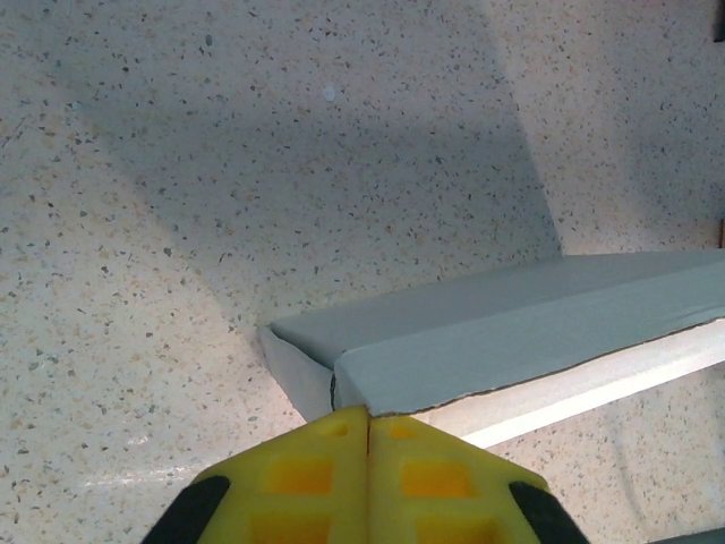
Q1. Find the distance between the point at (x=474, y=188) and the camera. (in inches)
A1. 10.5 in

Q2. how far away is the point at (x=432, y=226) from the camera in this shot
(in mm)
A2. 257 mm

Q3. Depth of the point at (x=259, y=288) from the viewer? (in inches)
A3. 8.8 in

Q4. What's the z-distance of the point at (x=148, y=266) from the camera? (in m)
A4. 0.206 m

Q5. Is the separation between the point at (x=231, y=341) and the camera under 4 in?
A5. no

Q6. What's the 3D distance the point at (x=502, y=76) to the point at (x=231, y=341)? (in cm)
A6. 22.5 cm

